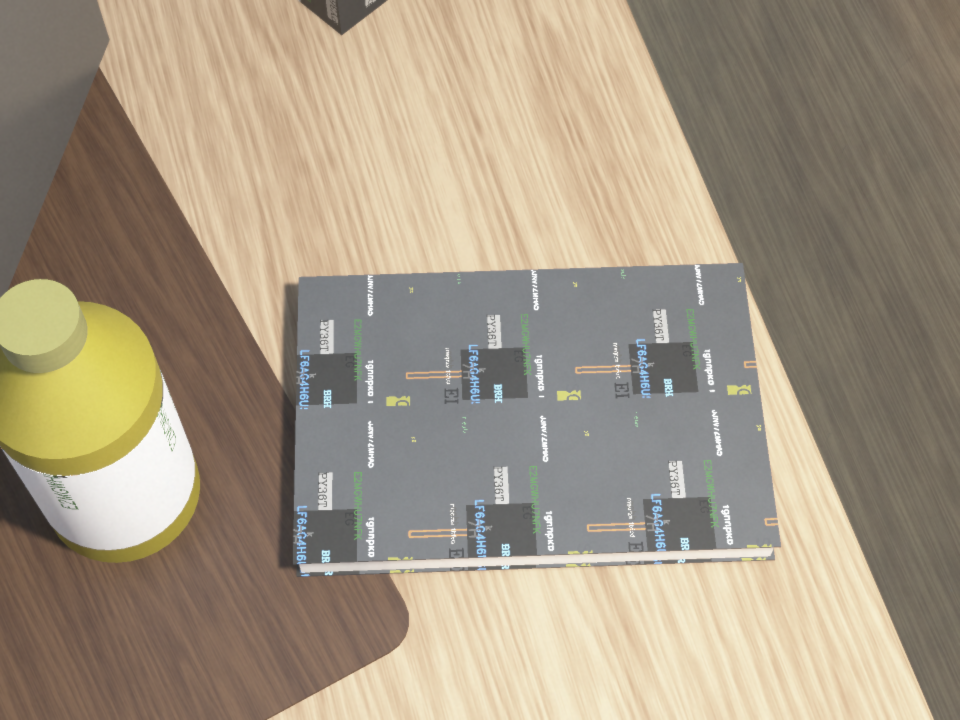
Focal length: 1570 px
**Question:** Kindly provide the distance between the bottle at pixel (x=92, y=424) and the book at pixel (x=529, y=421).
**Answer:** 193 millimeters

**Question:** Kindly provide the distance between pixel (x=503, y=13) and pixel (x=32, y=169).
**Answer:** 247 millimeters

**Question:** Kindly provide the distance between pixel (x=0, y=456) and pixel (x=627, y=460).
**Answer:** 270 millimeters

**Question:** Kindly provide the distance between pixel (x=453, y=116) and pixel (x=749, y=516).
**Answer:** 251 millimeters

**Question:** Of pixel (x=453, y=116) and the bottle at pixel (x=92, y=424), which one is farther from the camera?
**Answer:** pixel (x=453, y=116)

**Question:** Between the book at pixel (x=529, y=421) and pixel (x=118, y=400), what's closest to the camera?
**Answer:** pixel (x=118, y=400)

**Question:** What depth would a depth sensor at the camera report for pixel (x=627, y=460)?
**Answer:** 659 millimeters

